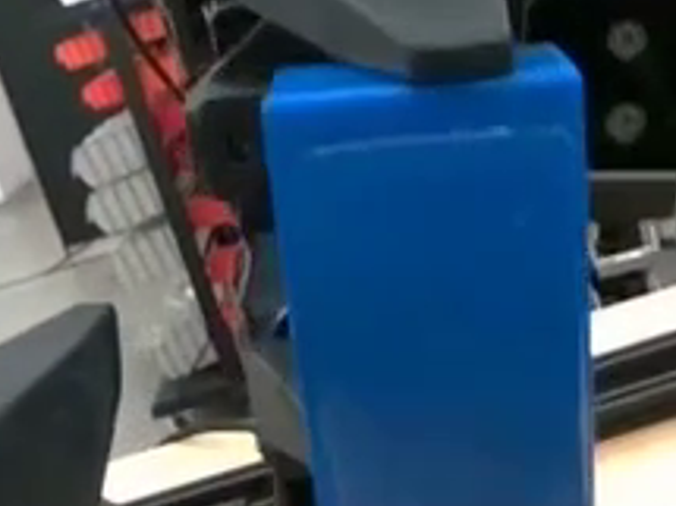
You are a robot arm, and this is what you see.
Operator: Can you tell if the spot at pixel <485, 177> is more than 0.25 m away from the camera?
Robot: no
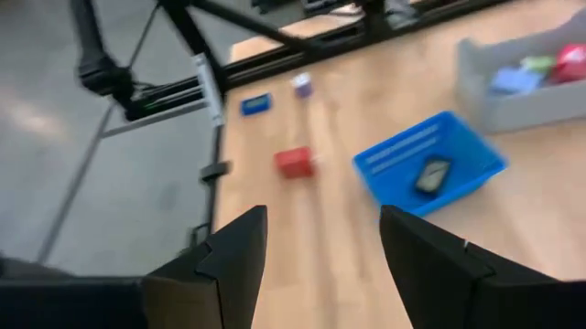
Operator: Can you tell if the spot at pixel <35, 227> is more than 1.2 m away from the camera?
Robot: yes
